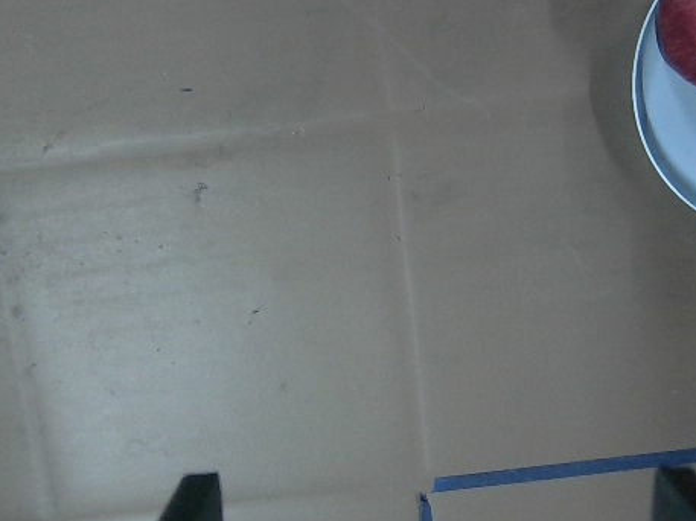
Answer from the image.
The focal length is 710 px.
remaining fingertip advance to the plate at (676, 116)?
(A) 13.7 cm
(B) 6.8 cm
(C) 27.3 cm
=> C
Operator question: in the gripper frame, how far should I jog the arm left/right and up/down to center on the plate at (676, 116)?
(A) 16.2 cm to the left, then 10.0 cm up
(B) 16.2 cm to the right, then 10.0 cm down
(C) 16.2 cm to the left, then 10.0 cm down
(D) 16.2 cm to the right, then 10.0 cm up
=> D
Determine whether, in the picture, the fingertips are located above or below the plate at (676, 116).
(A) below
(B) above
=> A
